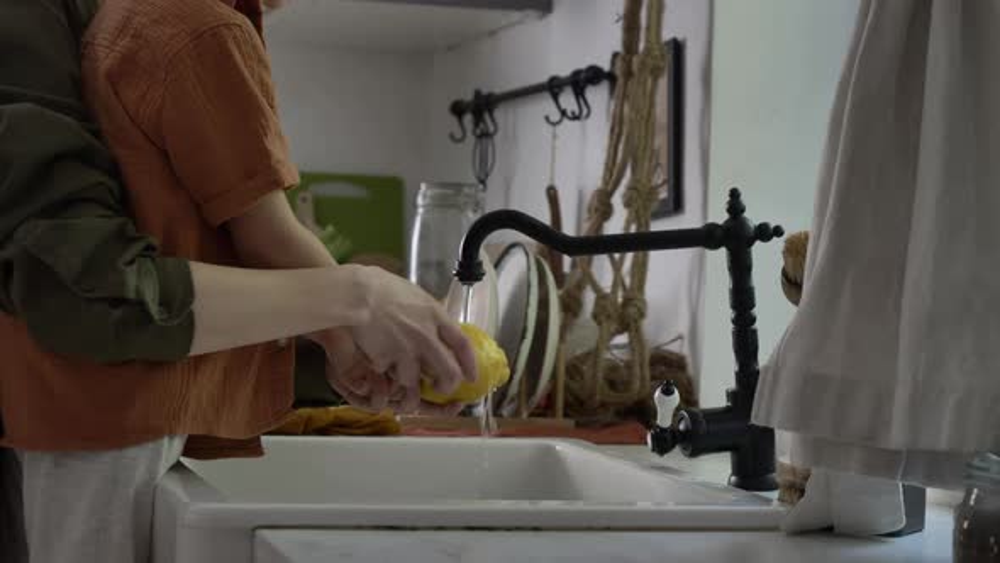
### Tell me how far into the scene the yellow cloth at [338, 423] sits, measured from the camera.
Maybe 2.55 m.

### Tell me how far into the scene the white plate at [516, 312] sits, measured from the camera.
Maybe 2.97 m.

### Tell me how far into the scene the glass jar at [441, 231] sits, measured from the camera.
Maybe 3.61 m.

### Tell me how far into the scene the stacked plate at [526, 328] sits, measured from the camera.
Maybe 2.89 m.

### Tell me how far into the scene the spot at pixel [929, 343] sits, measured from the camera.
Maybe 1.71 m.

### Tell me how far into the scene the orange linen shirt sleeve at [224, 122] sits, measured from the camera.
Maybe 1.87 m.

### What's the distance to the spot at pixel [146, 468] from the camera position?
1.95 m from the camera.

